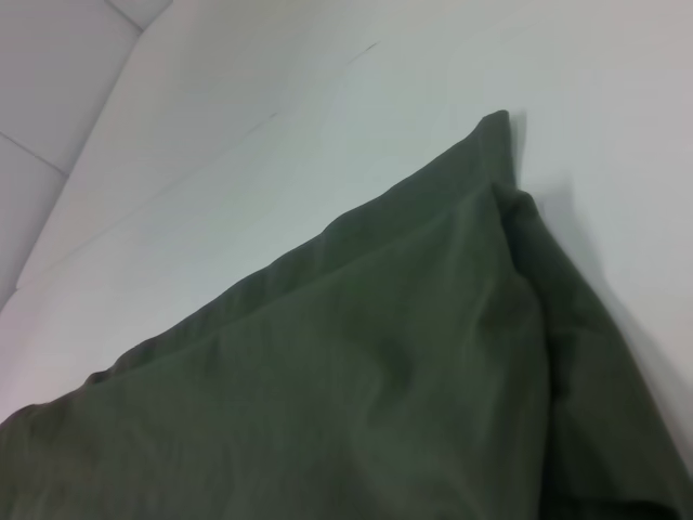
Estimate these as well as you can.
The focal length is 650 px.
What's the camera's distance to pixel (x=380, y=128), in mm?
435 mm
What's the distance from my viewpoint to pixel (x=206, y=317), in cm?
46.4 cm
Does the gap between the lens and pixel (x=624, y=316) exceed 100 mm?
yes
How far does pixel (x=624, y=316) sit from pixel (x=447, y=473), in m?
0.086 m
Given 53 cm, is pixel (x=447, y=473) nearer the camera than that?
yes
